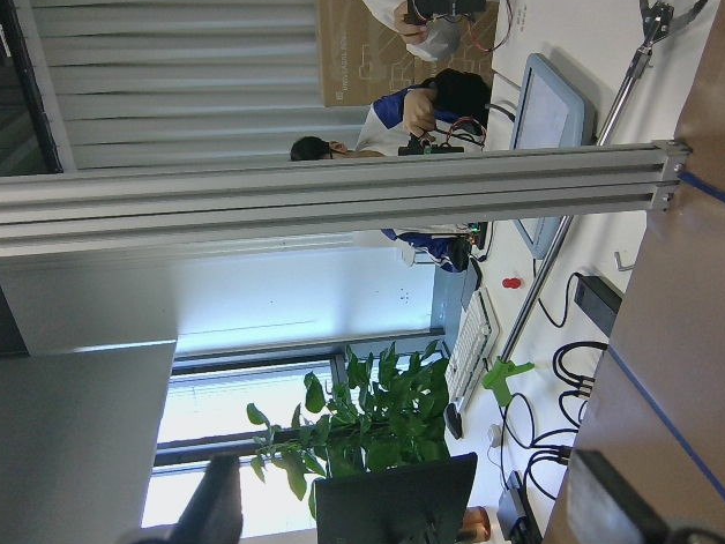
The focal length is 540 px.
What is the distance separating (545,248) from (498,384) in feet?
0.954

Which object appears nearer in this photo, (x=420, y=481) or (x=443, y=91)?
(x=420, y=481)

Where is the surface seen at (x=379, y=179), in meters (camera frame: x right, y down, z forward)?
(0.015, -0.081, 0.473)

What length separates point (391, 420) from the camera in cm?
306.5

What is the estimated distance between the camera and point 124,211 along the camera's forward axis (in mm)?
456

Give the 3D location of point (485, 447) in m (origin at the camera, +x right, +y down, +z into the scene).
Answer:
(0.316, 0.452, 1.384)

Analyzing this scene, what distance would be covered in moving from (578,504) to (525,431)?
41.84 inches

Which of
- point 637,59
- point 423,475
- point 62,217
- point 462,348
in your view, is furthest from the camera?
point 462,348

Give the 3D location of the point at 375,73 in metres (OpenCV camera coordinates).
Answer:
(0.070, -1.047, 2.827)

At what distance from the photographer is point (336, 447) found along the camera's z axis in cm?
305.9

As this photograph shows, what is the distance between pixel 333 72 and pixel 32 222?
2558 mm

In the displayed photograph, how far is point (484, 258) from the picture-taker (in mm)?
1282

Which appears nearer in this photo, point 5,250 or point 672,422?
point 5,250

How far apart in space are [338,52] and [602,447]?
8.188 ft

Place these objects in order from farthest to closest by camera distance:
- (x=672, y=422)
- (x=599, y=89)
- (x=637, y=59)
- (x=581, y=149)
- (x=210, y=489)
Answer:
(x=599, y=89), (x=637, y=59), (x=672, y=422), (x=581, y=149), (x=210, y=489)

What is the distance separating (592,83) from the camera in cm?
79.2

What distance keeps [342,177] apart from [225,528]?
36.8 cm

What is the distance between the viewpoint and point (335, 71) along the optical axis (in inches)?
110.19

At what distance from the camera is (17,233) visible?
450 millimetres

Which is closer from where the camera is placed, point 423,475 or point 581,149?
point 581,149

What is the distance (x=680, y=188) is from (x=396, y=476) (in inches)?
28.20

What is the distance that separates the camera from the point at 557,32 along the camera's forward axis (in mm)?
877

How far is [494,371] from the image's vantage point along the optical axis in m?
1.023
